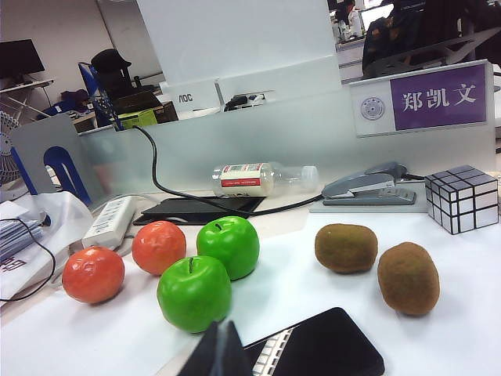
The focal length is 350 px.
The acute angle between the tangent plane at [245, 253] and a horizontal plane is 90 degrees.
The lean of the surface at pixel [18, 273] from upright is 86 degrees.
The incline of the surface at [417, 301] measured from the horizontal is 85 degrees.
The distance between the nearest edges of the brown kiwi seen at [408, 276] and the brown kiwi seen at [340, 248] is 4.2 cm.
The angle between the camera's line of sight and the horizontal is 22 degrees.
